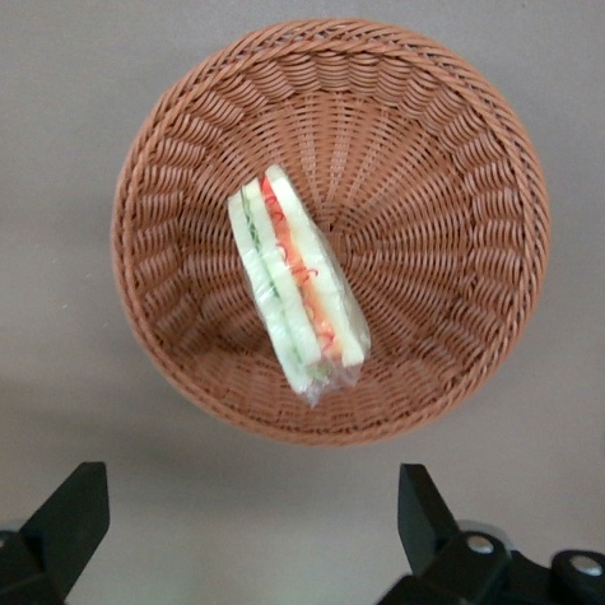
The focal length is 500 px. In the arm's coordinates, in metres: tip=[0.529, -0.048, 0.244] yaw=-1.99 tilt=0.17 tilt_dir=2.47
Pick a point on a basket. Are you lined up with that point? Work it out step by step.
Basket: at (443, 167)
Going straight down, the gripper lands at: (281, 324)
Gap right in the image ≈ 0.111 m
Gap up in the image ≈ 0.085 m
Image right, in the arm's axes = (cos(yaw), sin(yaw)) = (cos(-1.99), sin(-1.99)) = (-0.407, -0.913)
Image up, in the arm's axes = (-sin(yaw), cos(yaw)) = (0.913, -0.407)
Move = gap right × image right + gap up × image up = 0.111 × (-0.407, -0.913) + 0.085 × (0.913, -0.407) = (0.032, -0.136) m
New position = tip + move = (0.529, -0.048) + (0.032, -0.136) = (0.561, -0.184) m
Distance to move = √(0.032² + (-0.136)²) = 0.140 m
Lined up (within 0.02 m)? 0.140 ≥ 0.02, so no
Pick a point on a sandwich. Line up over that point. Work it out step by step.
Sandwich: at (297, 293)
Going straight down, the gripper lands at: (281, 324)
Gap right in the image ≈ 0.009 m
Gap up in the image ≈ 0.017 m
Image right, in the arm's axes = (cos(yaw), sin(yaw)) = (cos(-1.99), sin(-1.99)) = (-0.407, -0.913)
Image up, in the arm's axes = (-sin(yaw), cos(yaw)) = (0.913, -0.407)
Move = gap right × image right + gap up × image up = 0.009 × (-0.407, -0.913) + 0.017 × (0.913, -0.407) = (0.012, -0.015) m
New position = tip + move = (0.529, -0.048) + (0.012, -0.015) = (0.541, -0.063) m
Distance to move = √(0.012² + (-0.015)²) = 0.019 m
Lined up already (within 0.02 m)? 0.019 < 0.02, so yes
